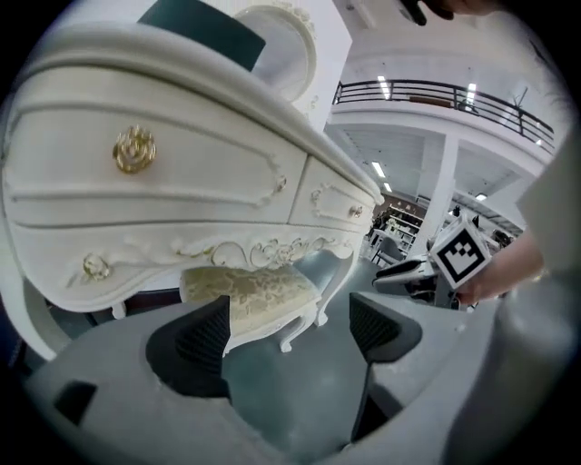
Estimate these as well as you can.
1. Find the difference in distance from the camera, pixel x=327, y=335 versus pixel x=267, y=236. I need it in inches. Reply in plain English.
Roughly 17.8 inches farther from the camera.
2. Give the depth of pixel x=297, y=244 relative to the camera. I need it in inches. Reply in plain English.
Around 10.3 inches.
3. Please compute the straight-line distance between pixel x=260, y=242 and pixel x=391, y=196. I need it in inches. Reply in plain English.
Roughly 282.4 inches in a straight line.
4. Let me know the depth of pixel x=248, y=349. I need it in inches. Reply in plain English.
The camera is 19.5 inches from pixel x=248, y=349.
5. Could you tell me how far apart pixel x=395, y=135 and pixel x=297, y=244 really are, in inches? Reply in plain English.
Close to 146.4 inches.
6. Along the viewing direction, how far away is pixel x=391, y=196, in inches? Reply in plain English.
I'd say 211.2 inches.
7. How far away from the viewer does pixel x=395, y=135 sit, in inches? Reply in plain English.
87.7 inches.
